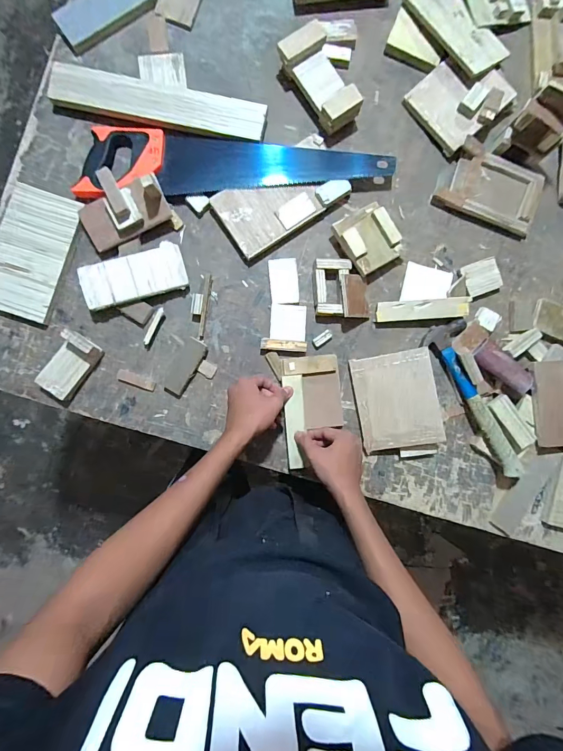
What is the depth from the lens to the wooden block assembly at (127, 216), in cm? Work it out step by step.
Edge pixels: (79, 218), (162, 190)
Actual span across the line of sight ≈ 14.1 cm
Span in pixels = √((162 - 79)² + (218 - 190)²) = 88 px
Focal length ≈ 370 px
Distance from the camera = focal length · actual span / span in pixels = 370 · 14.1 / 88 = 59.3 cm
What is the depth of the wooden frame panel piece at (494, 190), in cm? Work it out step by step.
Edge pixels: (440, 173), (536, 211)
Actual span across the line of sight ≈ 18.1 cm
Span in pixels = √((536 - 440)² + (211 - 173)²) = 103 px
Distance from the camera = focal length · actual span / span in pixels = 370 · 18.1 / 103 = 65.0 cm
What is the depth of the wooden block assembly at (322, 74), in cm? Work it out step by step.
Edge pixels: (292, 32), (351, 123)
Actual span across the line of sight ≈ 18.4 cm
Span in pixels = √((351 - 292)² + (123 - 32)²) = 108 px
Distance from the camera = focal length · actual span / span in pixels = 370 · 18.4 / 108 = 63.0 cm
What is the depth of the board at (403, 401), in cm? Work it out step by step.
Edge pixels: (388, 354), (405, 450)
Actual span across the line of sight ≈ 16.4 cm
Span in pixels = √((405 - 388)² + (450 - 354)²) = 97 px
Distance from the camera = focal length · actual span / span in pixels = 370 · 16.4 / 97 = 62.6 cm
